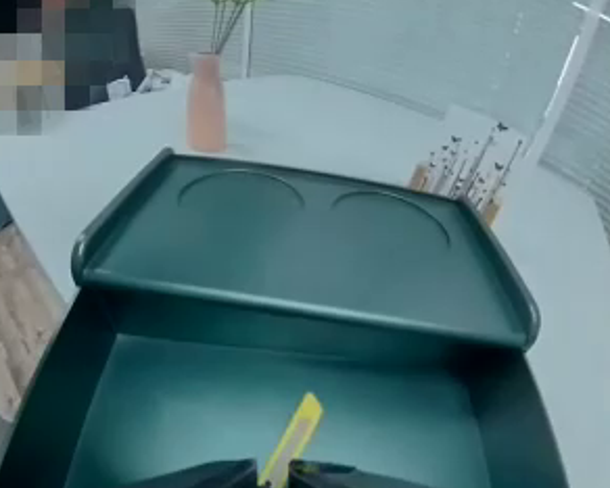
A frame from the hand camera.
Operator: What's the distance to the box at <226, 401> from the camera position?
Robot: 159 mm
Operator: how far away is the lid at <301, 247> from the camera in this shot
Robot: 181 mm
Operator: Please report the distance between the lens and pixel <151, 190>.
Robot: 200 mm
Operator: How far off is pixel <136, 38> from whoever took this picture?
Robot: 1259 mm
